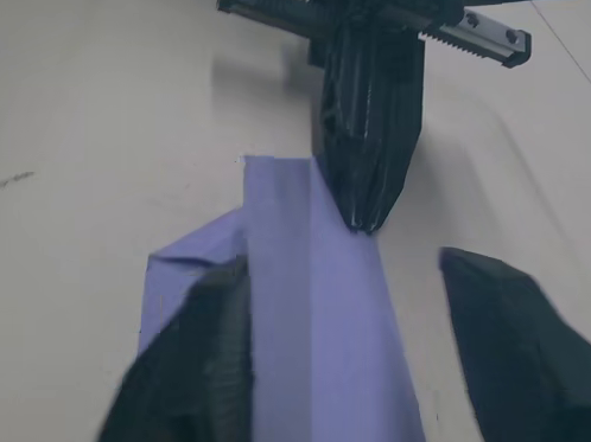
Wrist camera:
1. Point (368, 284) or point (52, 321): which one is nearer the camera?
1) point (52, 321) 2) point (368, 284)
1) point (52, 321)
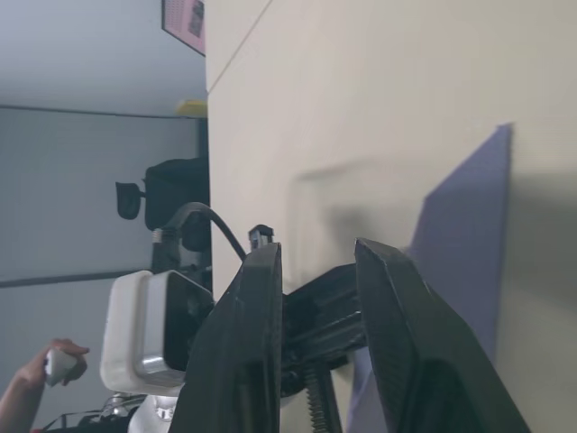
2. Point (267, 300) or point (520, 125): which one is nearer the camera?
1) point (267, 300) 2) point (520, 125)
1) point (267, 300)
